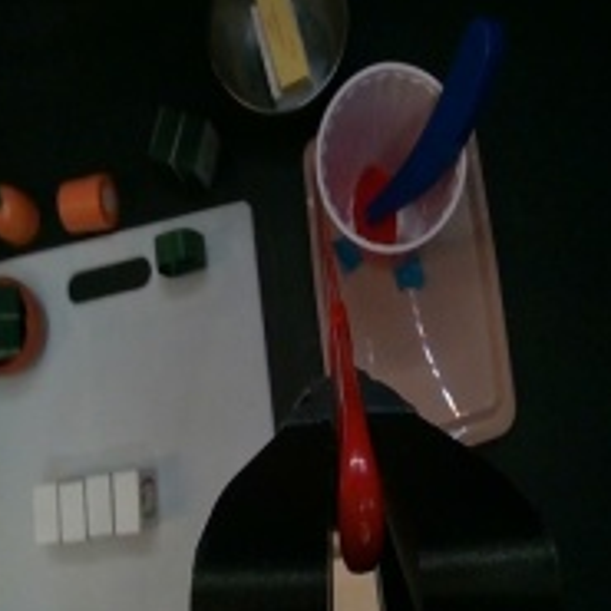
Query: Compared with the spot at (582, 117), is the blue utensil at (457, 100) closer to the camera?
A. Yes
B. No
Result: A
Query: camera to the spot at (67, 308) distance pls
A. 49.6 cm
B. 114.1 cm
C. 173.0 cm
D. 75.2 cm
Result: A
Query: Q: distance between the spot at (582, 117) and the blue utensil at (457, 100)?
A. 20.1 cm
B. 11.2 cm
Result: A
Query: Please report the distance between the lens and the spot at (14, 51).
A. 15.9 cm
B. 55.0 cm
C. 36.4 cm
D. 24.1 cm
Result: B
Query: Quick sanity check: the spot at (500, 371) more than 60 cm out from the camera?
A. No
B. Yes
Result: A
